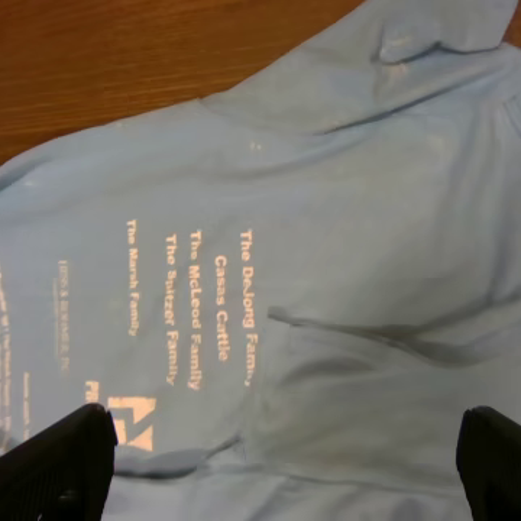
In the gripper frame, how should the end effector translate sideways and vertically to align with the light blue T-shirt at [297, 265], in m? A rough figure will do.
Move the gripper 0.01 metres right and 0.07 metres down.

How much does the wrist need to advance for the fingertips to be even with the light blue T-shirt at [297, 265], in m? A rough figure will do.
Around 0.23 metres forward.

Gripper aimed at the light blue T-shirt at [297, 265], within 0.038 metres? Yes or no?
No.

